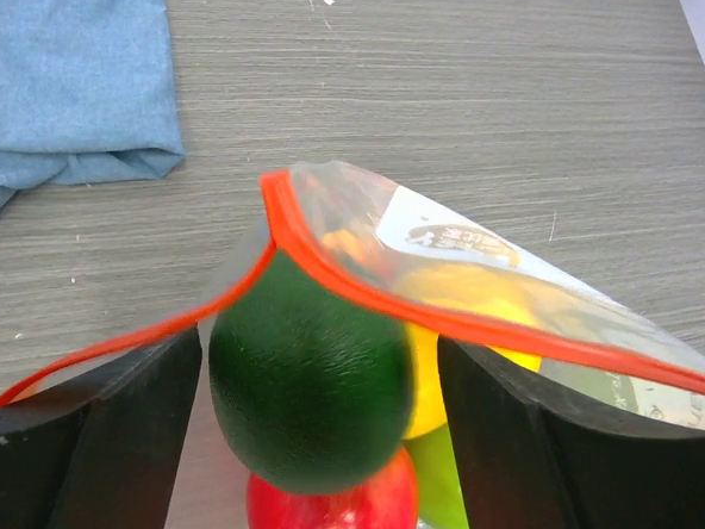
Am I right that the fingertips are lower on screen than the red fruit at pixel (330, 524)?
Nope.
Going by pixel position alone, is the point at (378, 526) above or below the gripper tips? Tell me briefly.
In the image, the point at (378, 526) is below the gripper tips.
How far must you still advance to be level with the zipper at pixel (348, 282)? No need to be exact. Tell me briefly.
I'd say 1 cm.
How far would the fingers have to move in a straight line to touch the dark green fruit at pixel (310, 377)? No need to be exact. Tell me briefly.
I'd put it at 2 cm.
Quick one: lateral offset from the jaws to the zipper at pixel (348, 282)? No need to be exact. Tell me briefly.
Probably 1 cm to the right.
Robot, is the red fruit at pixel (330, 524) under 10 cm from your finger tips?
yep
